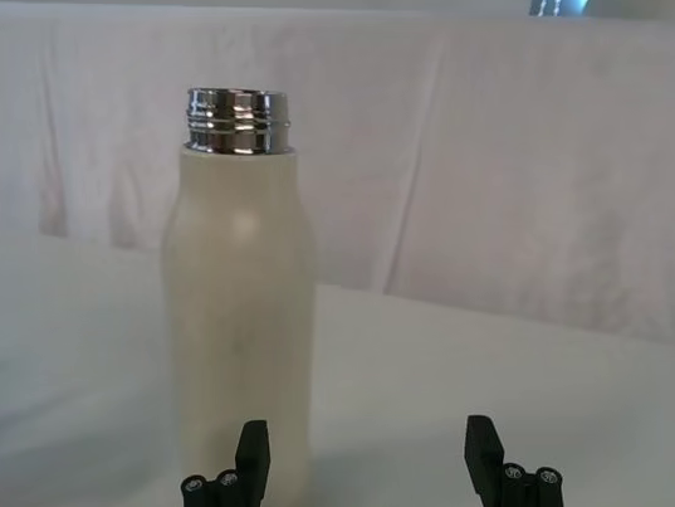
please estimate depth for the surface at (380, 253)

I'd estimate 62.0 centimeters.

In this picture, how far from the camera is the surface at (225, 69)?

That's 62.5 centimeters.

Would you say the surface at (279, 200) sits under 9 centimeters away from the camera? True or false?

false

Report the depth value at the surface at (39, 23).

The surface at (39, 23) sits about 69.3 centimeters away.

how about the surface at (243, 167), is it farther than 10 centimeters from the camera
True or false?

true

